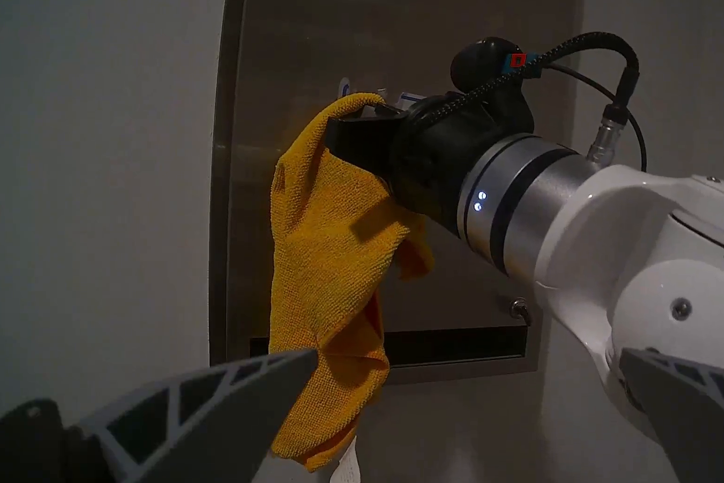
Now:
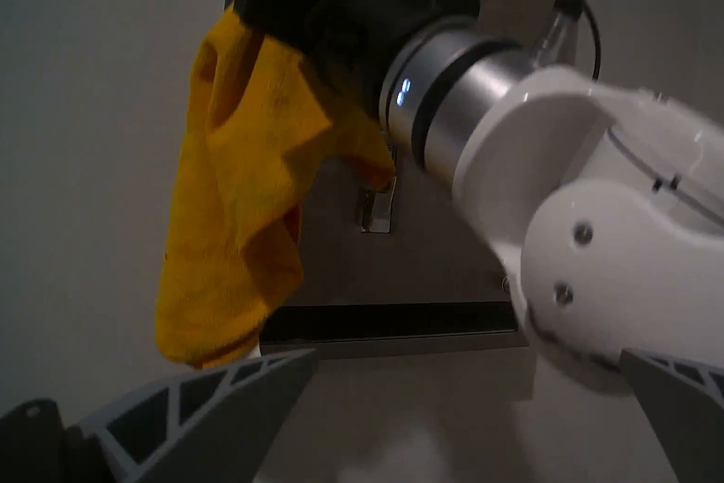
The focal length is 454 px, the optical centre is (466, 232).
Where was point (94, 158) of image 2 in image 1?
[98, 185]
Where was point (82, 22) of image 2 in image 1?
[83, 48]
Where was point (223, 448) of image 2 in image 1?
on the gripper
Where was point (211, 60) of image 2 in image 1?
moved
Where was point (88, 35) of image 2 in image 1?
[89, 60]
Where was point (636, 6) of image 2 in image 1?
[639, 17]
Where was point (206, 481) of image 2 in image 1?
on the gripper
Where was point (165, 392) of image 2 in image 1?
on the gripper
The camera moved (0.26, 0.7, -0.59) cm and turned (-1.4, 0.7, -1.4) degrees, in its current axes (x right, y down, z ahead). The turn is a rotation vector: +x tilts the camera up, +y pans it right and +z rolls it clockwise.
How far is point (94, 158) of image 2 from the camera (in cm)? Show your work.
Same point in image 1: (98, 185)
Lens distortion: too large to triangulate
Estimated depth: about 33.9 cm
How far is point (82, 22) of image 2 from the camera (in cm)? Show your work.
Same point in image 1: (83, 48)
Lens distortion: too large to triangulate
Estimated depth: about 31.5 cm
